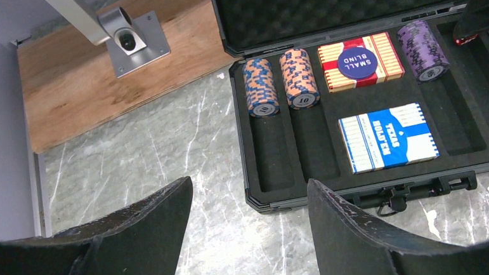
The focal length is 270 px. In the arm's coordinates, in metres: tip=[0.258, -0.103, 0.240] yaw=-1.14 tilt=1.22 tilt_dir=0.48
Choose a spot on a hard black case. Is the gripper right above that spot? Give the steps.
Hard black case: pixel (474, 102)
Where the gripper would land: (278, 220)
Error right in the picture ≈ 0.228 m
Error up in the picture ≈ 0.123 m
Picture right, in the arm's axes = (cos(yaw), sin(yaw)) = (cos(-1.14), sin(-1.14)) = (0.418, -0.909)
Picture up, in the arm's axes = (-sin(yaw), cos(yaw)) = (0.909, 0.418)
Move = error right × picture right + error up × picture up = 0.228 × (0.418, -0.909) + 0.123 × (0.909, 0.418) = (0.207, -0.156) m
New position = tip + move = (0.258, -0.103) + (0.207, -0.156) = (0.465, -0.259) m
Distance to move = √(0.207² + (-0.156)²) = 0.259 m
Lined up (within 0.02 m)? 0.259 ≥ 0.02, so no
